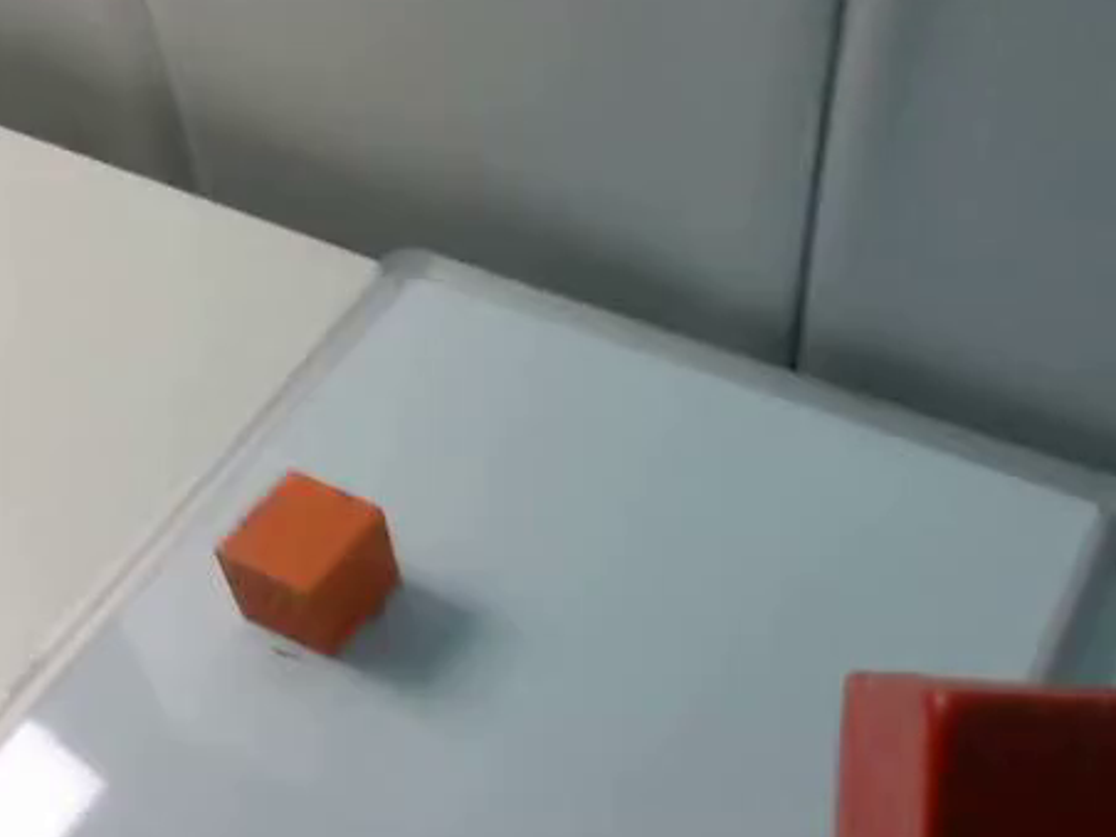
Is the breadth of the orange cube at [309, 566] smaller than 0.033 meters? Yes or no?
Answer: no
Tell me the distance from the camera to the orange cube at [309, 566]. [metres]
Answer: Somewhere near 0.606 meters.
